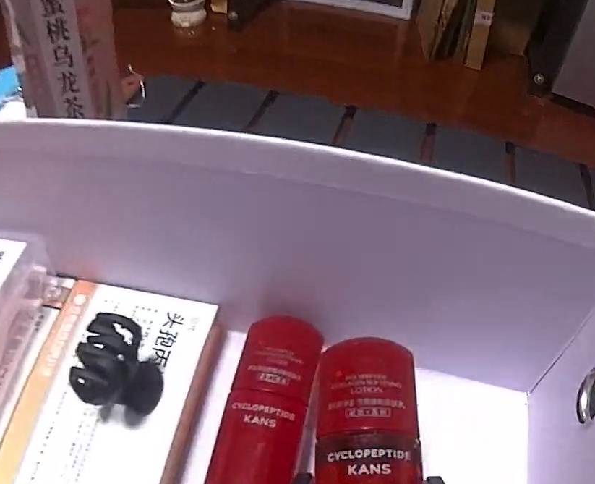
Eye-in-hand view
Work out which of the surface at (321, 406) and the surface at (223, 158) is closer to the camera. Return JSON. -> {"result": "surface at (321, 406)"}
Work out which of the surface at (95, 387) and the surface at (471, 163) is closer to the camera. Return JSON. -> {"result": "surface at (95, 387)"}
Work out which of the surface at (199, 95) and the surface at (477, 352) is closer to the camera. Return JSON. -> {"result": "surface at (477, 352)"}
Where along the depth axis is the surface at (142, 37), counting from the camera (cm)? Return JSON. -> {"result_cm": 156.7}
